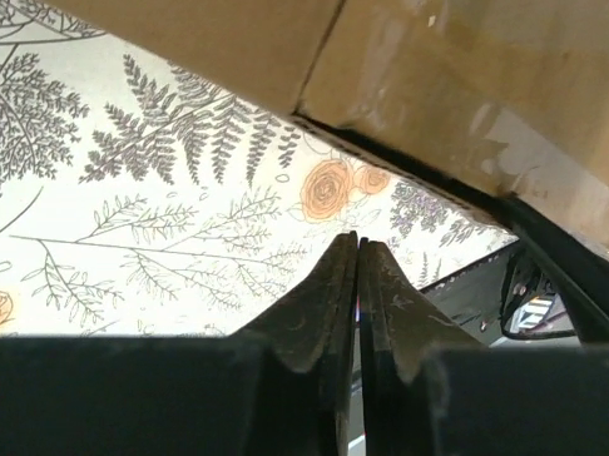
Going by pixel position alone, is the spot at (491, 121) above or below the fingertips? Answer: above
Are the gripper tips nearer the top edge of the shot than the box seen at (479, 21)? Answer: no
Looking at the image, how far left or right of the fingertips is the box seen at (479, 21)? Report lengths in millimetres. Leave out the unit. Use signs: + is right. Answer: 23
